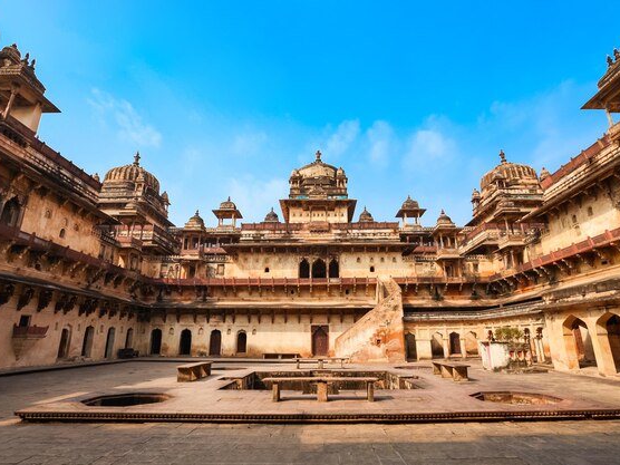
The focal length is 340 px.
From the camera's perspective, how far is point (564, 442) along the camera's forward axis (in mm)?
6044

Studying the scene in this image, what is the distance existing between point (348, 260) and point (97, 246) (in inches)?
821

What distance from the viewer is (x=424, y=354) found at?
2695 centimetres

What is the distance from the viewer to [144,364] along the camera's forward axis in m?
22.4

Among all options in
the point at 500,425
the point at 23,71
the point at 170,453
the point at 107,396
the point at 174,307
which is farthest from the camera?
the point at 174,307

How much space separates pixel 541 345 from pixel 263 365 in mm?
17365

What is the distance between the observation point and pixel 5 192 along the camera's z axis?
18502 millimetres

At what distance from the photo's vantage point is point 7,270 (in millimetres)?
18225

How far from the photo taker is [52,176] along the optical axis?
22343mm

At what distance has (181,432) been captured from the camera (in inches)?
270

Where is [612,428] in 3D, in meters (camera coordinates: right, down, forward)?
(6.15, 3.98, 6.76)

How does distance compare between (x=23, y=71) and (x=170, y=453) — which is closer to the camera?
(x=170, y=453)

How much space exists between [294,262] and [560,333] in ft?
69.0

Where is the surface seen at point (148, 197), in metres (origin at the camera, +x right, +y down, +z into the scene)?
(-20.89, -4.49, 45.20)

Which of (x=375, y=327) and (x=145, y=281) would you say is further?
(x=145, y=281)

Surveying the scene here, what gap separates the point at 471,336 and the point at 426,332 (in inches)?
149

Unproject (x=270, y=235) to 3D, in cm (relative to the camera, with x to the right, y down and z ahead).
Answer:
(-378, 33, 3326)

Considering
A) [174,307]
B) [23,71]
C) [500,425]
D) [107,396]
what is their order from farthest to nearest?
[174,307] → [23,71] → [107,396] → [500,425]

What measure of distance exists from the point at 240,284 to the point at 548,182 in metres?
26.2

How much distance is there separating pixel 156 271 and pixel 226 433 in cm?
3040

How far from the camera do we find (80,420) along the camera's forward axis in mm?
7525

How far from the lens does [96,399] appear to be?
31.6 ft

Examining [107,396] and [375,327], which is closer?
[107,396]
